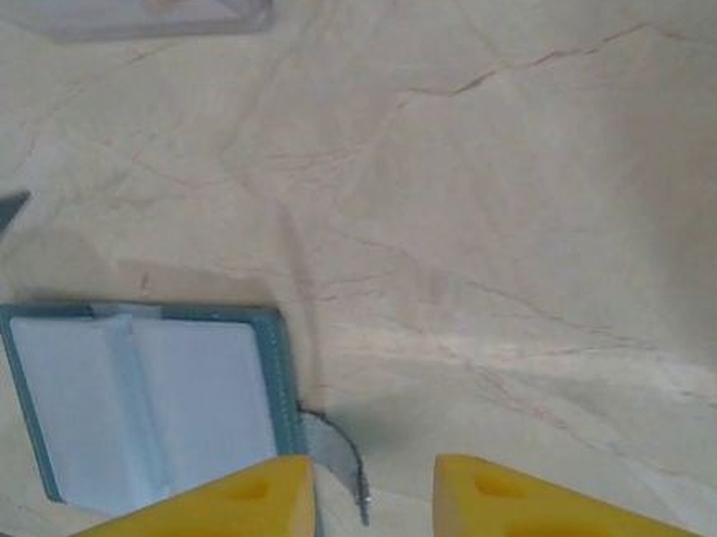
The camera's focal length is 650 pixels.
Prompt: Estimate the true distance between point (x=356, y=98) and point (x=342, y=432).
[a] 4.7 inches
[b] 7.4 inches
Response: a

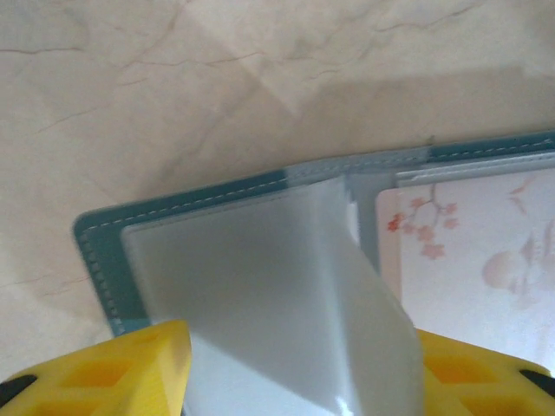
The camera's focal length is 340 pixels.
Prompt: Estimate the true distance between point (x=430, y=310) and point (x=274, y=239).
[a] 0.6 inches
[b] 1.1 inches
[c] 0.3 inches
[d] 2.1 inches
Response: d

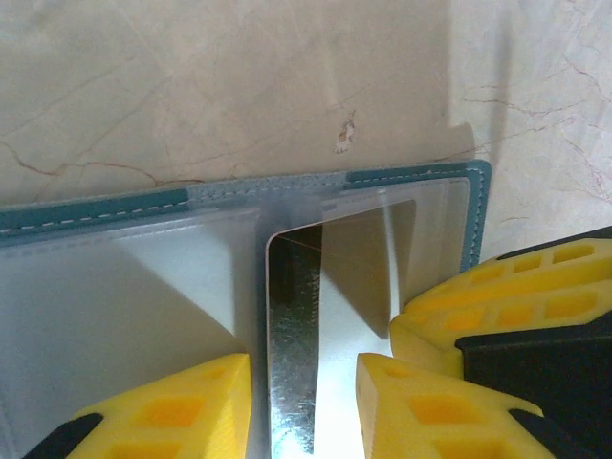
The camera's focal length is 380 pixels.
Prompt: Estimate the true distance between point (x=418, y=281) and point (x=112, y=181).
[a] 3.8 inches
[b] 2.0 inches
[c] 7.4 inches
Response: a

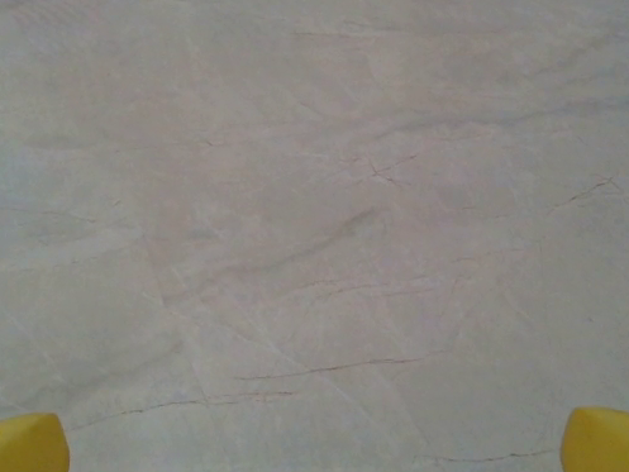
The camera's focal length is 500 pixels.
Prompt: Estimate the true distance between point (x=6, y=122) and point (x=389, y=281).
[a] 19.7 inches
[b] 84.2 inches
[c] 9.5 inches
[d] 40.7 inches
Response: c

